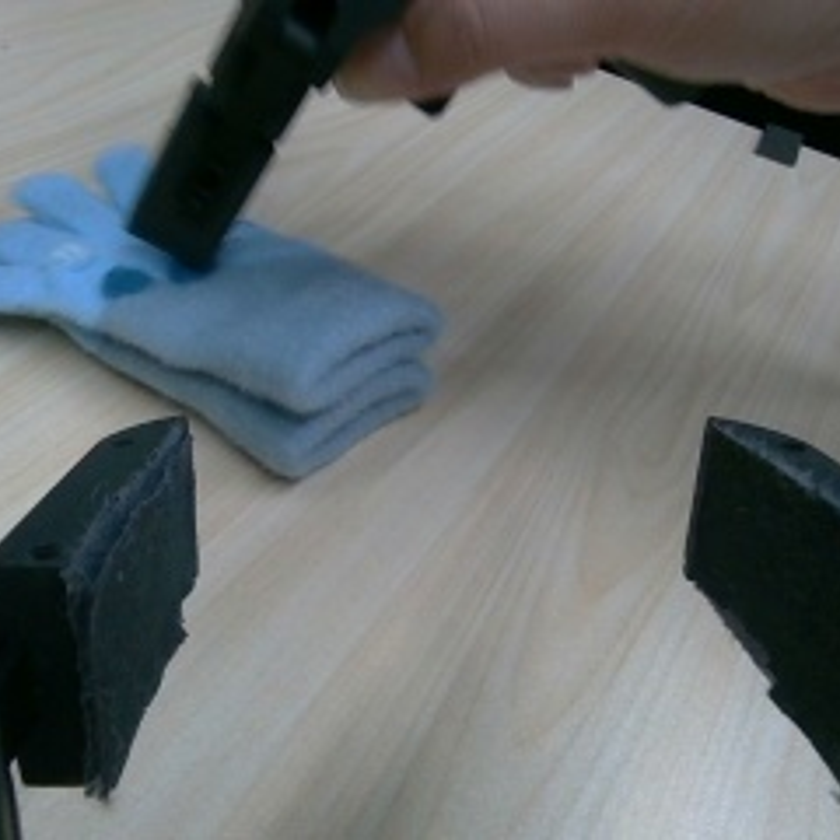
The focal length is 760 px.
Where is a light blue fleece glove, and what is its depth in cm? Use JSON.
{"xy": [281, 341], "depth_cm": 18.1}
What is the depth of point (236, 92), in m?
0.154
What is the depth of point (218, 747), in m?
0.141
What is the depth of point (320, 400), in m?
0.180
